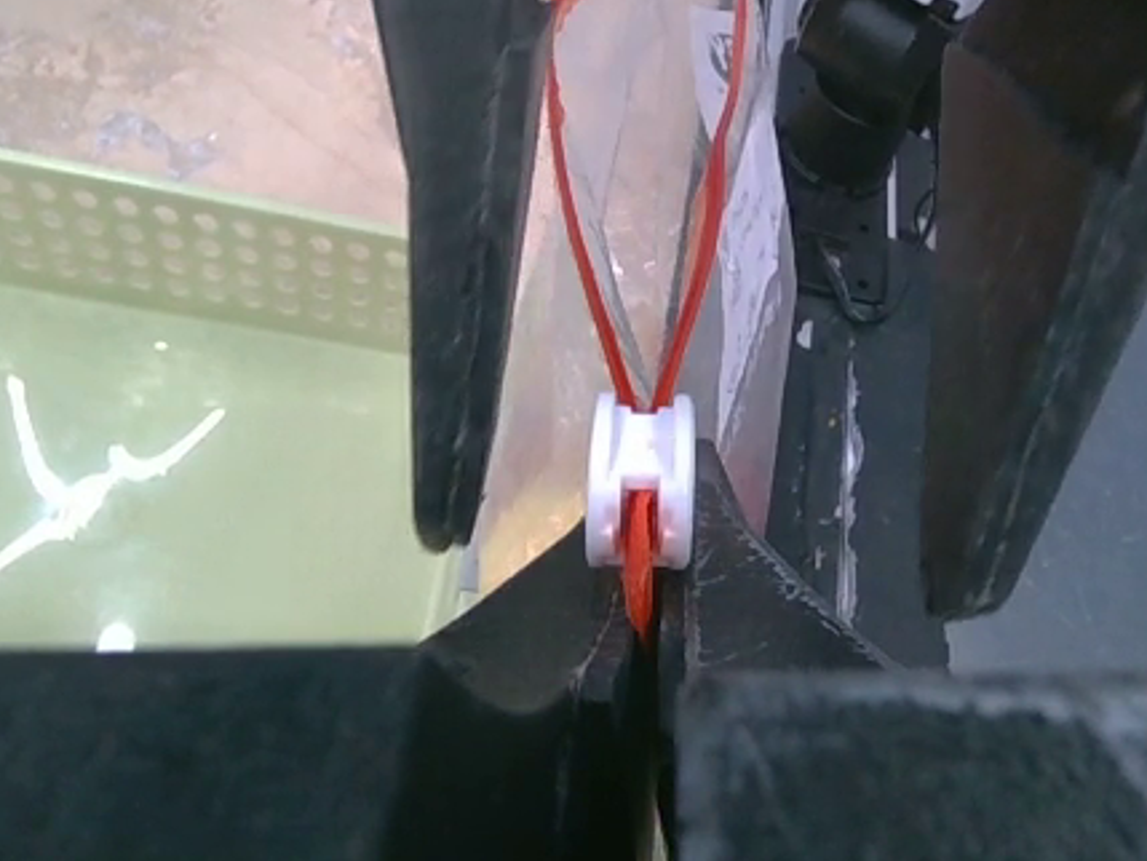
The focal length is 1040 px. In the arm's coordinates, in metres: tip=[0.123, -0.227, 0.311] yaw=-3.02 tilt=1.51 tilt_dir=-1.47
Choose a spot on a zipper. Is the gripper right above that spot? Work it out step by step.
Zipper: at (640, 568)
Where the gripper would land: (495, 851)
Offset right in the picture ≈ -0.011 m, ignoring height (the point only appears right of the landing spot because of the viewpoint)
Offset up in the picture ≈ -0.033 m, ignoring height (the point only appears above the landing spot because of the viewpoint)
Picture right, in the arm's axes = (cos(yaw), sin(yaw)) = (cos(-3.02), sin(-3.02)) = (-0.993, -0.121)
Picture up, in the arm's axes = (-sin(yaw), cos(yaw)) = (0.121, -0.993)
Move = offset right × picture right + offset up × picture up = -0.011 × (-0.993, -0.121) + (-0.033) × (0.121, -0.993) = (0.007, 0.034) m
Target = tip + move = (0.123, -0.227) + (0.007, 0.034) = (0.130, -0.193) m
Distance to move = √(0.007² + 0.034²) = 0.035 m
Lined up (within 0.02 m)? 0.035 ≥ 0.02, so no
